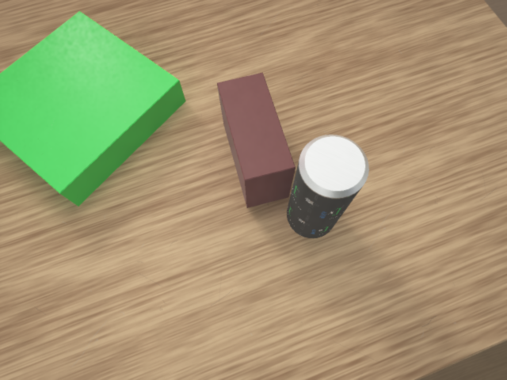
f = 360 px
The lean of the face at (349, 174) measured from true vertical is 90°.
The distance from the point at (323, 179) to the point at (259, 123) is 10.8 cm.
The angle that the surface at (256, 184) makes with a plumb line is 0°.
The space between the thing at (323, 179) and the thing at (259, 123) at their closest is 0.5 cm.
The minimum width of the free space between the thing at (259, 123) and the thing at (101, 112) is 5.8 cm.
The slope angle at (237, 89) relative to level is 0°.
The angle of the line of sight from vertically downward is 21°.
